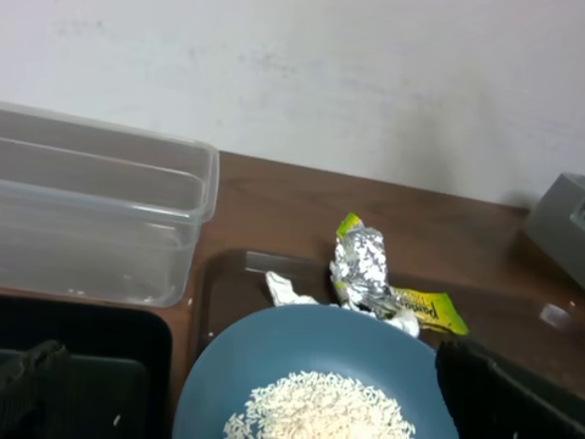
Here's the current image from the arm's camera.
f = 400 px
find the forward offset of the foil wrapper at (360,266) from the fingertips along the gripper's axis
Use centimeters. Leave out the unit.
24.0

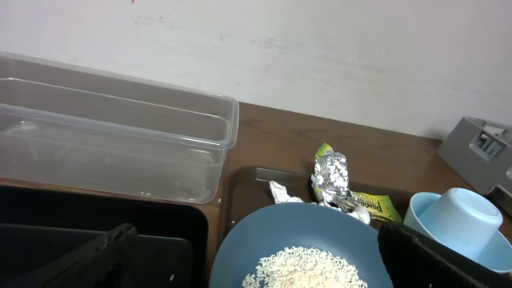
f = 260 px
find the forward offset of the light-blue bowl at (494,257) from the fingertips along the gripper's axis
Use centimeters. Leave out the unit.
14.6

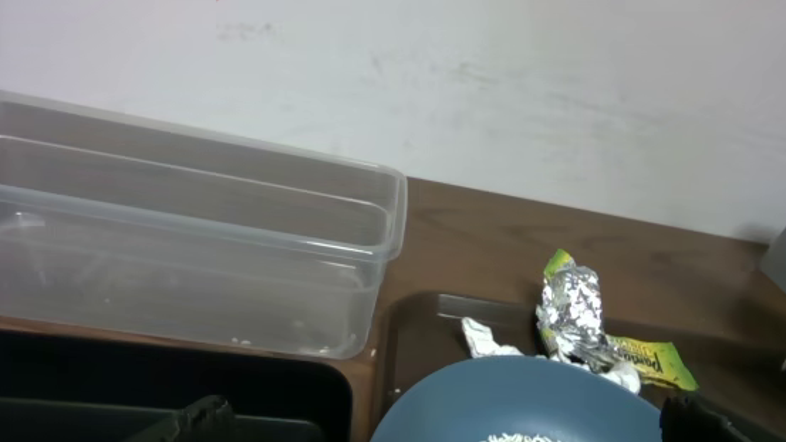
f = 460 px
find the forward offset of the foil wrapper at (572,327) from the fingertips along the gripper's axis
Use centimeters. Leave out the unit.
22.8

